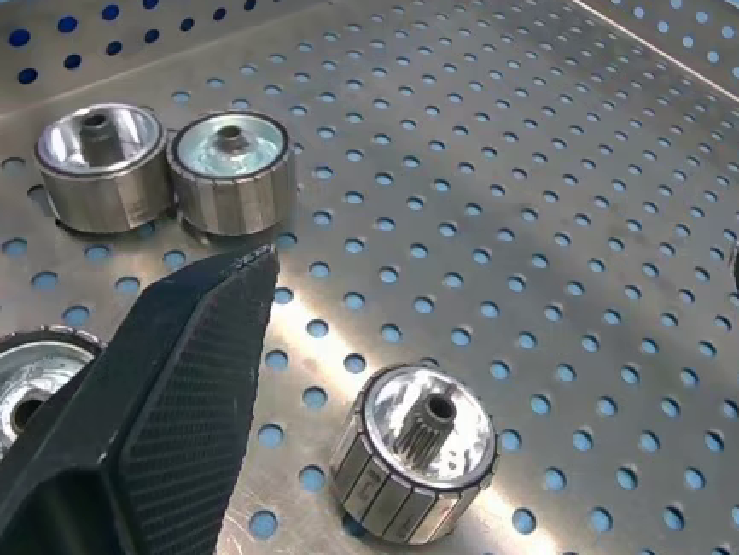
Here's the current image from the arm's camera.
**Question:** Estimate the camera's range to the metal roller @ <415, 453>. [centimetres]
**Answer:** About 16.1 centimetres.

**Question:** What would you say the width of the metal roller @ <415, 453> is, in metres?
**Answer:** About 0.036 metres.

